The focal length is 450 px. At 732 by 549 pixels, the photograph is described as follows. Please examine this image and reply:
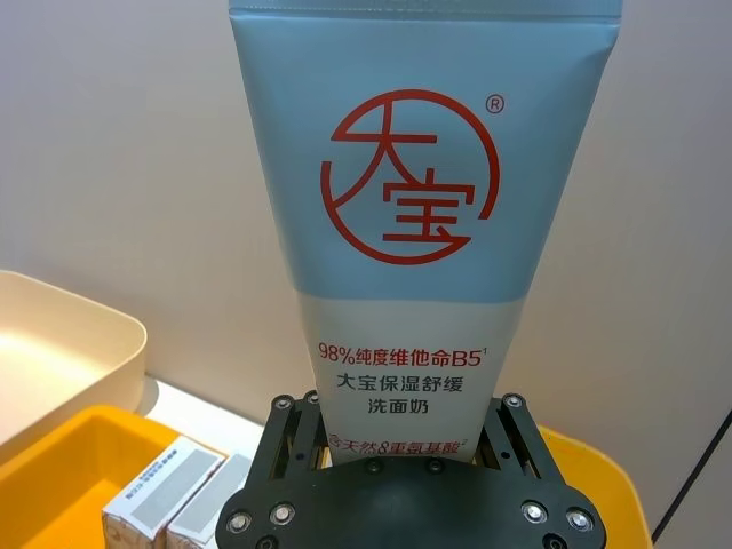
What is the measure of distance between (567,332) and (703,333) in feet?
0.260

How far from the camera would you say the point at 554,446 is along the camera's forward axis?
0.327 meters

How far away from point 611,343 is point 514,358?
6.6 centimetres

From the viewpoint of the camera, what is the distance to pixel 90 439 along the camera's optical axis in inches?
13.04

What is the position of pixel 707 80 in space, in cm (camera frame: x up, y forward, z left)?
(10.4, 23.8, -18.2)

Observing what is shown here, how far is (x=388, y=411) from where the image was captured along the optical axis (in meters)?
0.117

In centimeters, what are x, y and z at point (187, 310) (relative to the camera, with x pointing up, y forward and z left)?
(-3.5, 43.3, 17.5)

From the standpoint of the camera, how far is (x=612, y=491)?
0.996ft

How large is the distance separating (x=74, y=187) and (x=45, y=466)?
0.259m

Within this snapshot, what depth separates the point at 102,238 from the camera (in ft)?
1.446

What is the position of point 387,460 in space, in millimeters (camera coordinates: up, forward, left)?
(-50, 122, -5)

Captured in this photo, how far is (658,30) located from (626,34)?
0.049 feet

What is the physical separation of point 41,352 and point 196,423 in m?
0.192

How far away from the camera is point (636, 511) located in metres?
0.277

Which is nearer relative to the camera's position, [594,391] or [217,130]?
[594,391]

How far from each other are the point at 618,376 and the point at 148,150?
0.411 meters

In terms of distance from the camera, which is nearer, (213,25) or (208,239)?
(213,25)

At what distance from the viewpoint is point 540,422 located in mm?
343

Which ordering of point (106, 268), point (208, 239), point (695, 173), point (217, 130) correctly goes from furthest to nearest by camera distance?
point (106, 268), point (208, 239), point (217, 130), point (695, 173)

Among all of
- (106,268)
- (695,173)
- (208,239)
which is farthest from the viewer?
(106,268)

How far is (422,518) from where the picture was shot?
106mm

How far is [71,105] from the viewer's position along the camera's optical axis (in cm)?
39.8

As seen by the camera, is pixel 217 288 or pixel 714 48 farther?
pixel 217 288
